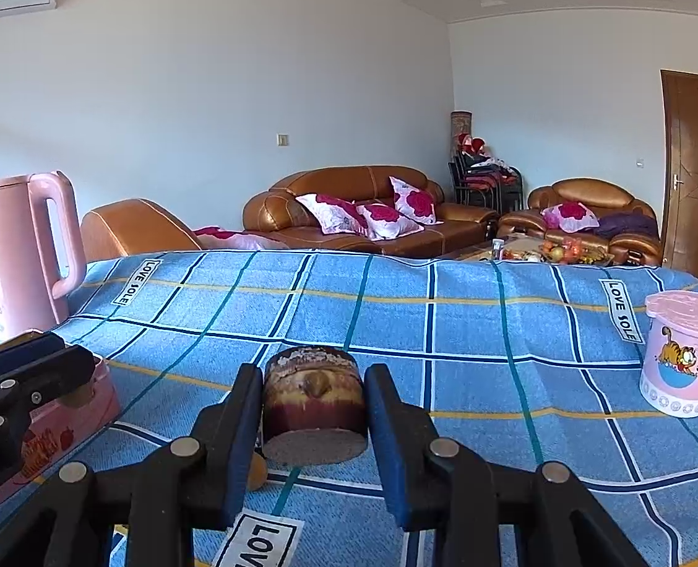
- Tell me if the point at (318, 112) is beyond 6.8 meters from the camera. Return a boolean.
- False
- How far off is the pink tin at (71, 432) from whoever took this picture? I need it in meters. Use a full sentence.
- The scene depth at the pink tin at (71, 432) is 0.21 meters.
- How far is the pink tin at (71, 432) located from the point at (349, 98)? I need it in meters. Use a full sentence.
- In the real scene, the pink tin at (71, 432) and the point at (349, 98) are separated by 3.40 meters, point to point.
- What depth does the camera see the point at (1, 215) at? I need it in meters. Use a full sentence.
- Looking through the camera, the point at (1, 215) is about 0.32 meters away.
- Does the point at (349, 98) or the point at (213, 41) sit farther from the camera? Use a full sentence.
- From the camera's viewpoint, the farther of the point at (349, 98) and the point at (213, 41) is the point at (349, 98).
